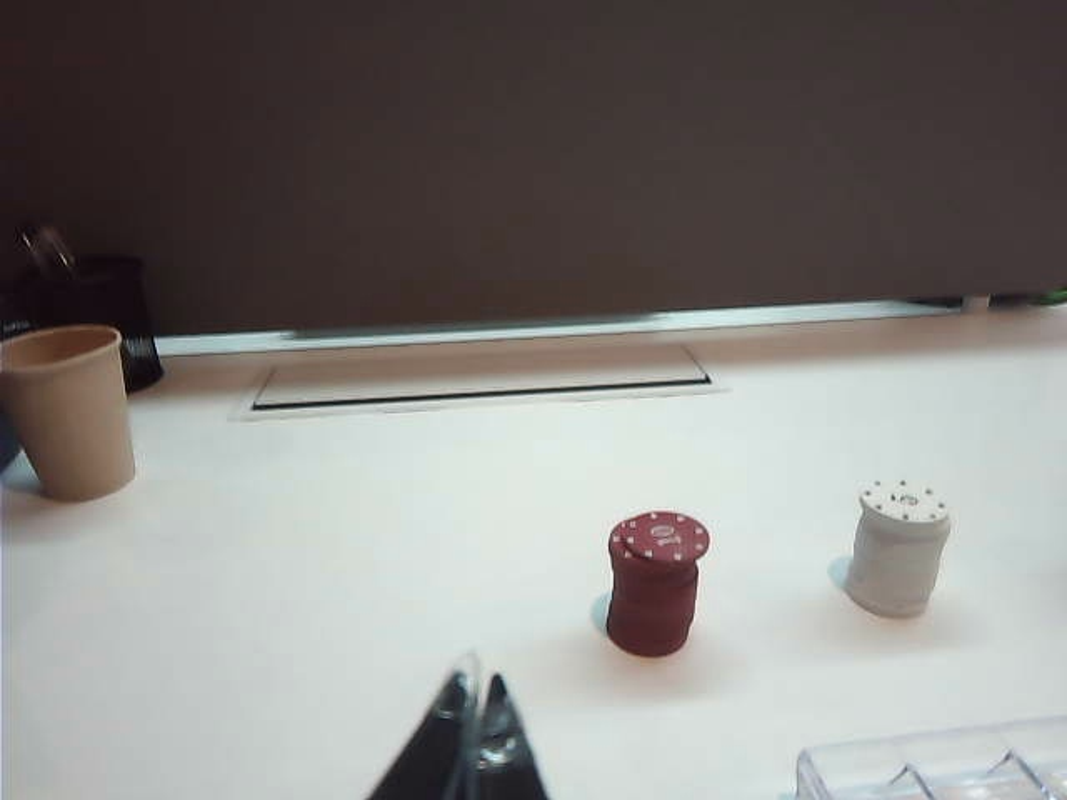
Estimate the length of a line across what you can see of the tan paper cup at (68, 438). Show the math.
Actual size ≈ 11.4 cm
Edges: (56, 329), (76, 501)
Size in the image = √((76 - 56)² + (501 - 329)²) = 173 px
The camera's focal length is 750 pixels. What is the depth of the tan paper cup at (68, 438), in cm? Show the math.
Depth = focal length · actual size / size in the image = 750 · 11.4 / 173 = 49.4 cm
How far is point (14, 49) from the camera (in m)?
0.579
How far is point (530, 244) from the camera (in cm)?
68.9
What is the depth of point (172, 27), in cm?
58.5
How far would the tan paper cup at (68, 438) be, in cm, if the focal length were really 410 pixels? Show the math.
Depth = focal length · actual size / size in the image = 410 · 11.4 / 173 = 27.0 cm
